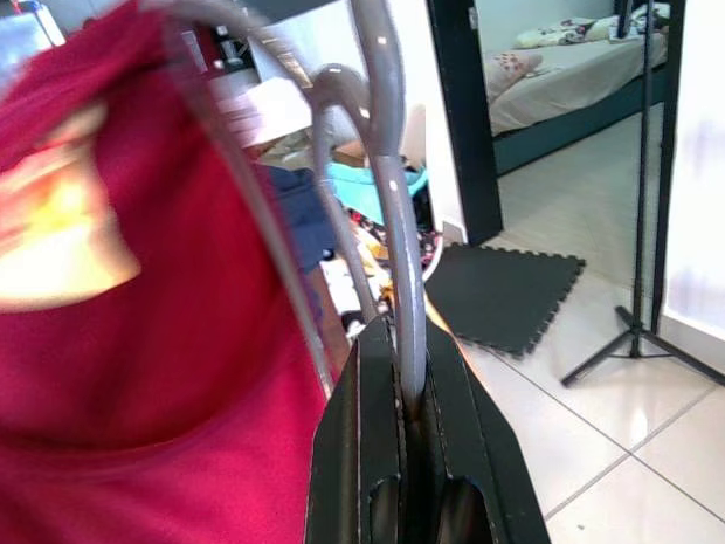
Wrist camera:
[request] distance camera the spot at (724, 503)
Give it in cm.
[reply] Maybe 80.2 centimetres.
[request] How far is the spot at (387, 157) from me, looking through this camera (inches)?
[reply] It's 2.9 inches away.
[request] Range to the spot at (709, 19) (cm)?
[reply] The spot at (709, 19) sits about 81.0 centimetres away.
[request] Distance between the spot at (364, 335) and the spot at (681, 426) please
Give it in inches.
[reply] About 42.0 inches.
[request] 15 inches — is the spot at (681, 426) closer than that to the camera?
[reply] no
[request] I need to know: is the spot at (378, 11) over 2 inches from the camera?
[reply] yes
